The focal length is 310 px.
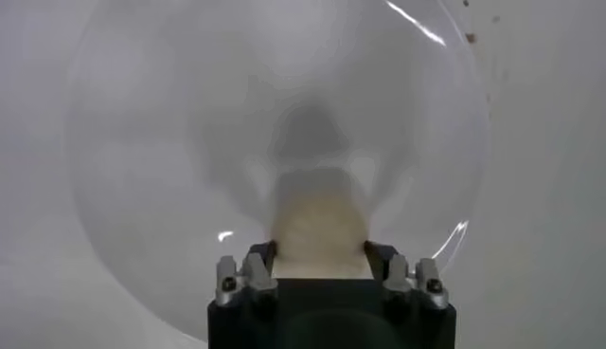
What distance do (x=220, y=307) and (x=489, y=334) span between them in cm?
26.6

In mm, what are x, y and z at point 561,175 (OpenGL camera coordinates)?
(232, 0, -280)

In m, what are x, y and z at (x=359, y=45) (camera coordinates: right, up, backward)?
(0.041, 0.102, -0.243)

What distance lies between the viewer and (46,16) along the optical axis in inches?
8.88

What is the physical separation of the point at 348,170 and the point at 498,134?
0.452 feet

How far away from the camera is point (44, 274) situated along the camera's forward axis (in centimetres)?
23.6

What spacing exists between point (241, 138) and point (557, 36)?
0.945 feet

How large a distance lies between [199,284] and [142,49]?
181 mm

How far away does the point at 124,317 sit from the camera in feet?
0.803

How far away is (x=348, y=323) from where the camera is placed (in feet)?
0.427

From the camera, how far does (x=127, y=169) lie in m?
0.233

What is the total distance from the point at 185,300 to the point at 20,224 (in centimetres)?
13.5

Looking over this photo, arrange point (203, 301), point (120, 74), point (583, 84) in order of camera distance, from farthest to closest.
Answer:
1. point (583, 84)
2. point (203, 301)
3. point (120, 74)

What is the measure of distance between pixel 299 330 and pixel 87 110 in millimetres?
211

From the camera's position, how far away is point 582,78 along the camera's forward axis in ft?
0.905

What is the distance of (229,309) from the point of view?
140mm

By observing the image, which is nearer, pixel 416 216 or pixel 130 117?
pixel 130 117

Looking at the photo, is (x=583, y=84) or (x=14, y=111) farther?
(x=583, y=84)

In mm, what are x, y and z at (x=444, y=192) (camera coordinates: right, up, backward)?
(116, -14, -259)

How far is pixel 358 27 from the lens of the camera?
0.786 feet

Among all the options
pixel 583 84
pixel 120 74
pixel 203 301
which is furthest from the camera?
pixel 583 84

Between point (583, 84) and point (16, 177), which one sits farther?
point (583, 84)

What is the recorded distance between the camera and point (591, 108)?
0.279 metres
